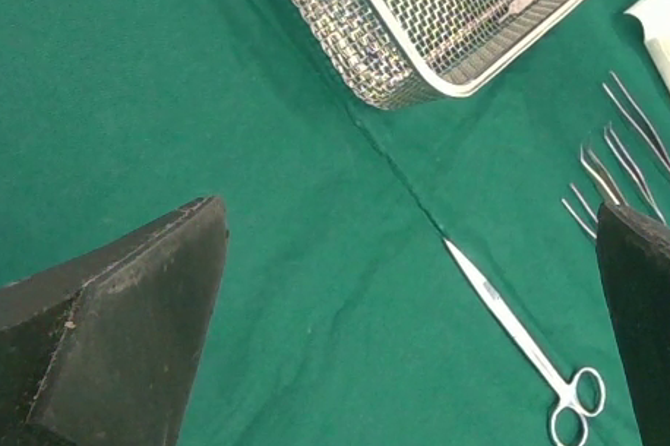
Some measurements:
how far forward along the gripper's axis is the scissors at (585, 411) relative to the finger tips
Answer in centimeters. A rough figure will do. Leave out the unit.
4

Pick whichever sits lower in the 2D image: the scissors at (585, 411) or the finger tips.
the scissors at (585, 411)

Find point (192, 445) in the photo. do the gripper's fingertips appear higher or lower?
higher

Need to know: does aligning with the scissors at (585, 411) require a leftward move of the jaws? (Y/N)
N

